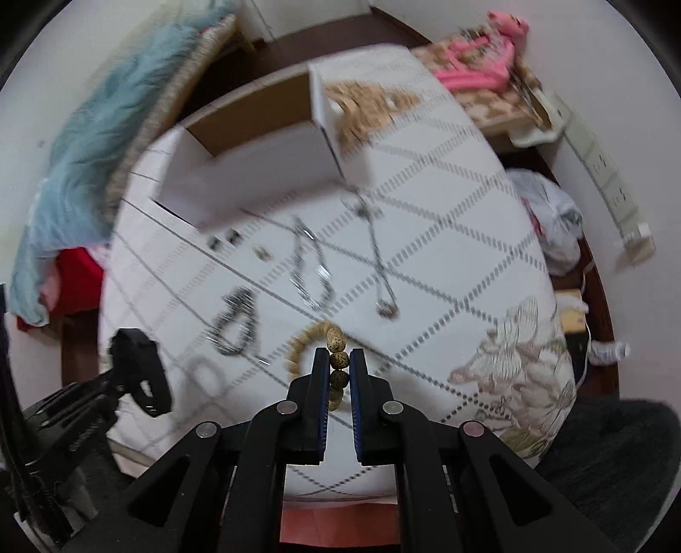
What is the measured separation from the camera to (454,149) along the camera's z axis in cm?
20.8

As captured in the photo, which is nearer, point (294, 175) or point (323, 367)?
point (323, 367)

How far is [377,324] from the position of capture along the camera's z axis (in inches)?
7.32

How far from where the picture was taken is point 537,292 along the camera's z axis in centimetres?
15.8

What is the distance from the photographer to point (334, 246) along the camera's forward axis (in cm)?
21.2

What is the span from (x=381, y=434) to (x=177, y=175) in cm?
30.5

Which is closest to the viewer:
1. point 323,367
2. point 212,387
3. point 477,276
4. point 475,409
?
point 323,367

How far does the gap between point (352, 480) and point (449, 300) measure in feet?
0.500

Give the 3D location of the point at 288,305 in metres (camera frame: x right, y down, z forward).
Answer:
(-0.040, 0.013, 0.208)

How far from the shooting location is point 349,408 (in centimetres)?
17.5

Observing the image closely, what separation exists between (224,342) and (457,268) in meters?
0.202

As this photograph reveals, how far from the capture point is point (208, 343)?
219mm

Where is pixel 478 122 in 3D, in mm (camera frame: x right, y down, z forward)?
(331, -396, 467)

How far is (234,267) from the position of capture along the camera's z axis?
0.233 metres

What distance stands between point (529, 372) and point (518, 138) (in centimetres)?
61.1

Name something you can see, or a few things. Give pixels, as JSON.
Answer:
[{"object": "wooden bead bracelet", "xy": [336, 345]}]

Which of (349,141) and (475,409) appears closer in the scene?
(475,409)

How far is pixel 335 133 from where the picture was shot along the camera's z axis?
240 millimetres
